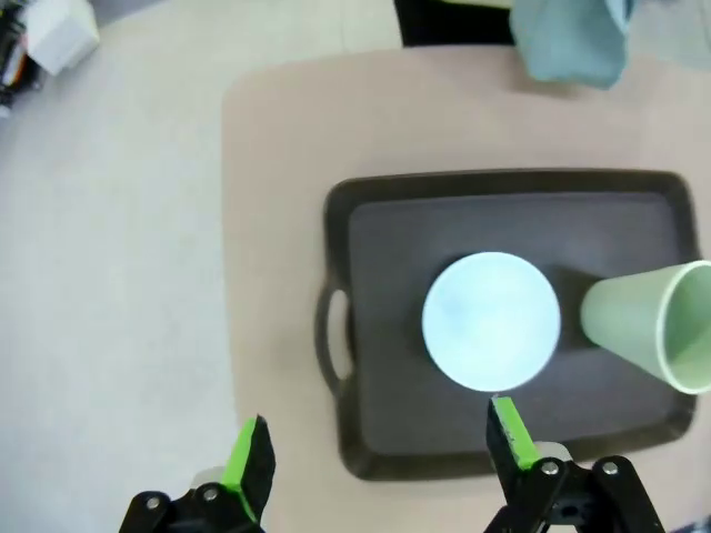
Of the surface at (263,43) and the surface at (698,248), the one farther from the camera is the surface at (263,43).
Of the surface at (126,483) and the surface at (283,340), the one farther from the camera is the surface at (126,483).
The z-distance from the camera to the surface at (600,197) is 34.9cm.
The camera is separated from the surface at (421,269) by 37.4cm.
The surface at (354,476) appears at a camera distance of 35.5cm.
